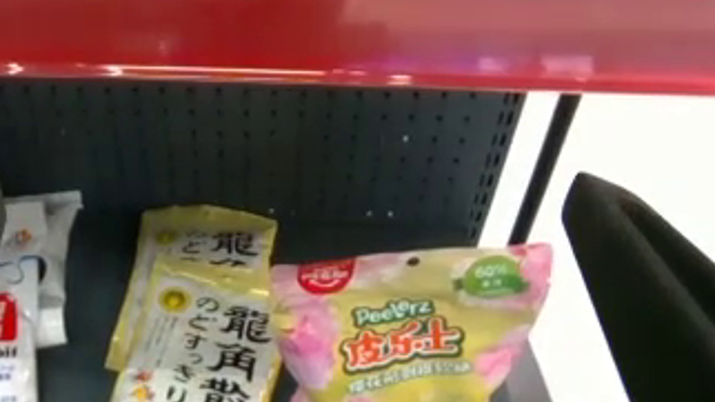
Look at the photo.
need distance the surface at 156,183 to the surface at 240,18
[inches] Answer in JSON.
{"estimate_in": 19.3}
From the surface at 54,38, how far is the surface at 465,349, in inches? Answer in JSON.
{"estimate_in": 13.9}
How much depth separates the surface at 240,18 from the surface at 465,349, in inches? Answer in JSON.
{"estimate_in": 10.2}
Which one's further back, the surface at 260,269 or the surface at 545,352? Answer in JSON.
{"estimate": "surface at 545,352"}
